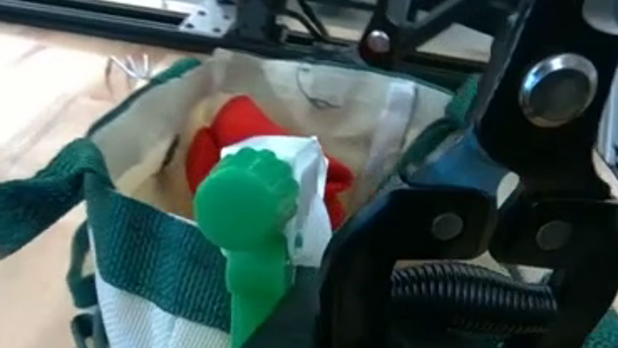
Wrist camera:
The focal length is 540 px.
- dist the glossy green plastic spray bottle at pixel (248, 235) to point (159, 19) (millimeters): 621
- distance camera to point (7, 29) (millimeters): 595
- spatial distance point (312, 82) to point (322, 51) (millimeters): 400
- depth at point (322, 51) (millimeters): 619
